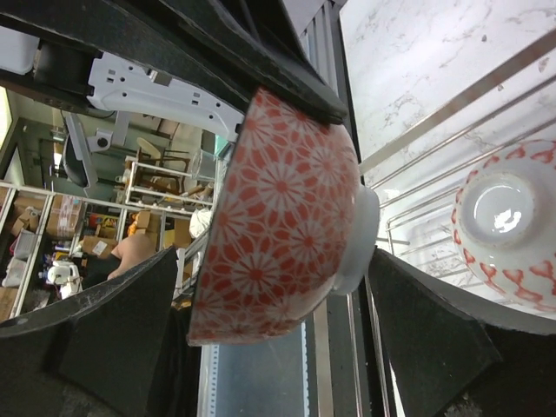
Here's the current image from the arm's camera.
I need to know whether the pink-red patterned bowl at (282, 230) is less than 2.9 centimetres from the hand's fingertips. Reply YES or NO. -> NO.
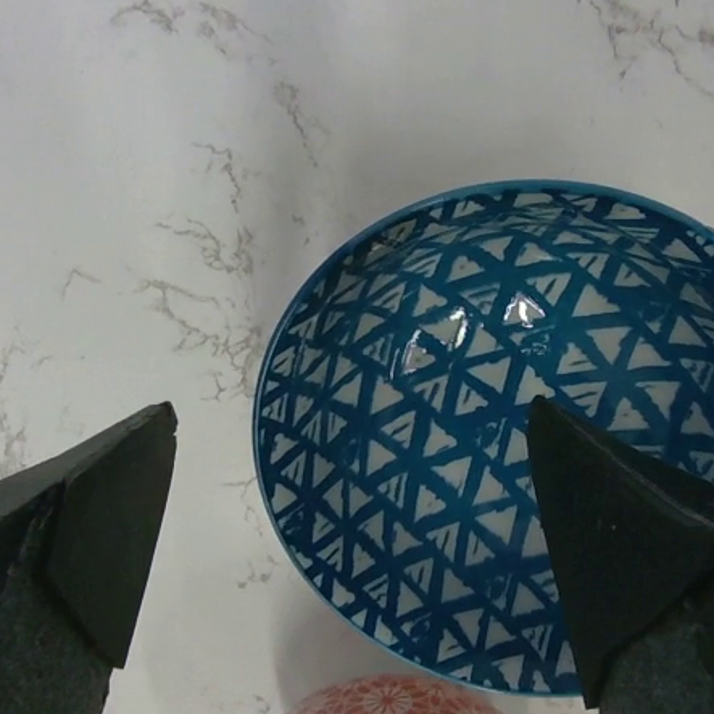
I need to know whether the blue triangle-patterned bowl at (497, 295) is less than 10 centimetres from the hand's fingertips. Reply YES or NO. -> YES.
